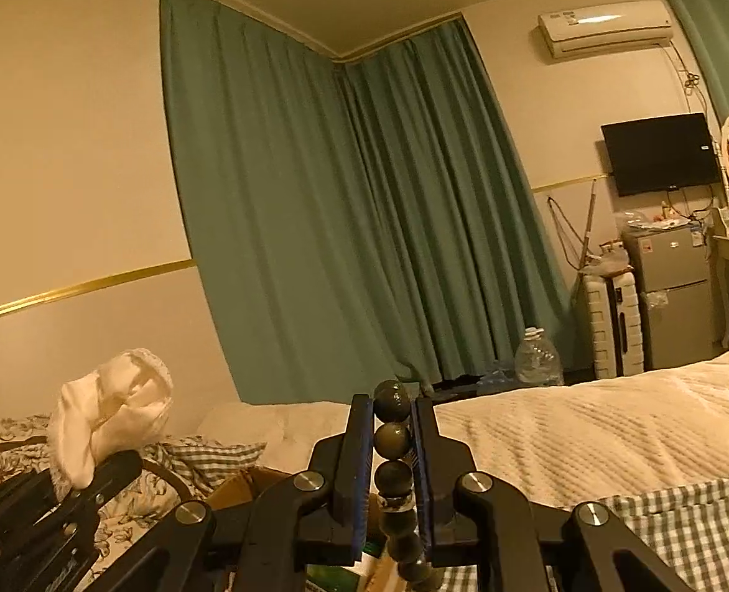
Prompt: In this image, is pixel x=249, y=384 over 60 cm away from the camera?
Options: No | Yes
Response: Yes

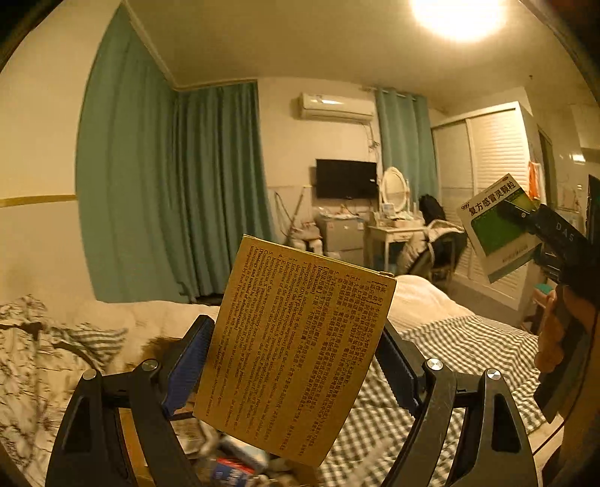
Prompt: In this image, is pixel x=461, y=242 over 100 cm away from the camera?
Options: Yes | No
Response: Yes

